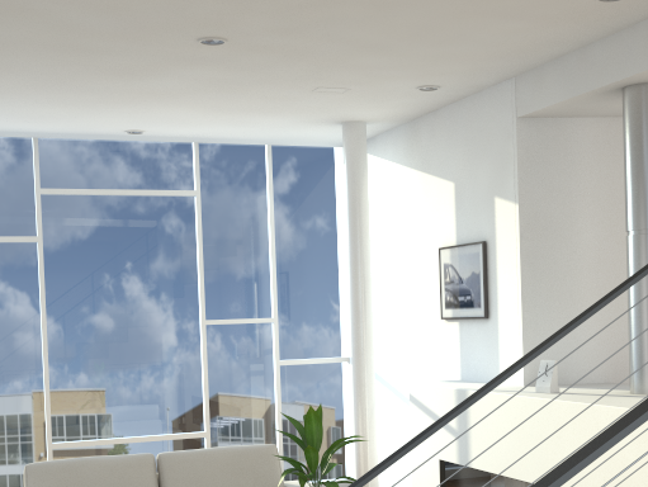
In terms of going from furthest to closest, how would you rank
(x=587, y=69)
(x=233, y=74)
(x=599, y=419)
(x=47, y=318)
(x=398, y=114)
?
(x=47, y=318), (x=398, y=114), (x=233, y=74), (x=587, y=69), (x=599, y=419)

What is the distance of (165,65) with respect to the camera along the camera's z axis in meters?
5.34

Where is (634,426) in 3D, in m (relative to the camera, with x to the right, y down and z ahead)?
(0.38, 0.22, 1.33)

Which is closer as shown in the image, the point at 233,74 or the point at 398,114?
the point at 233,74

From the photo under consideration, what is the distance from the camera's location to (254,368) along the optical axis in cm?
770

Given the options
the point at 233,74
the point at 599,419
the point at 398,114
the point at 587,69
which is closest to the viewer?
the point at 599,419

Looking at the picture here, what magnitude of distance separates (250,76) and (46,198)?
2294 millimetres

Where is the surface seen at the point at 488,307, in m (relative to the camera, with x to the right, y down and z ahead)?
(0.88, 0.34, 5.97)

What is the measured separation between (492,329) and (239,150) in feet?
8.51

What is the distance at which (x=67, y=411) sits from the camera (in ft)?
23.9

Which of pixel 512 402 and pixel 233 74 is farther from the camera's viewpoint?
pixel 233 74

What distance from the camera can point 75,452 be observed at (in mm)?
7292

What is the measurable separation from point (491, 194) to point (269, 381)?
2497 mm

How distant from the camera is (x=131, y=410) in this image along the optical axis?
7.42 m

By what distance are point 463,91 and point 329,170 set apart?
2063 mm

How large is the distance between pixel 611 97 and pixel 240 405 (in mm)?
3595

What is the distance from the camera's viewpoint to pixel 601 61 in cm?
493

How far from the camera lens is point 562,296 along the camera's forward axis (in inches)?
222

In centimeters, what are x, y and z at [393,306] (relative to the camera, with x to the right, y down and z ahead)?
(45, 40, 725)

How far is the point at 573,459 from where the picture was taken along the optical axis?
4.44 ft

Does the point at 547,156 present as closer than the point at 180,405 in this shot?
Yes

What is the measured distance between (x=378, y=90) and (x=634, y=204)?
5.53 ft

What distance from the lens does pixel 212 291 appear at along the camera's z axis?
7.65 meters
